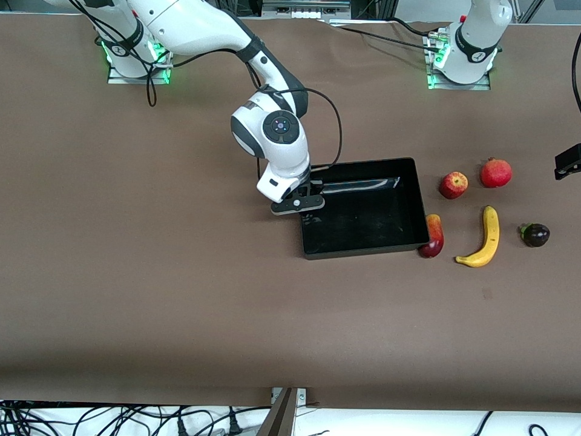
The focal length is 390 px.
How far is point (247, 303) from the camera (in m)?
1.038
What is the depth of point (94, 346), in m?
0.998
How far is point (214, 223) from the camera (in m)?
1.110
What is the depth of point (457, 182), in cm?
107.2
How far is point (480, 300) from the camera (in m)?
1.037
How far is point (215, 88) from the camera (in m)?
1.253
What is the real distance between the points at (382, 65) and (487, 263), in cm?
69.2
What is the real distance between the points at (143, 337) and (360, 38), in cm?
111.8
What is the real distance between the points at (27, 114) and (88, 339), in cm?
72.9
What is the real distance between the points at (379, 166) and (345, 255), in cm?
26.4
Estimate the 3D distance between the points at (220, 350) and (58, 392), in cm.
40.2
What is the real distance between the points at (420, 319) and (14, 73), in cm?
144.8
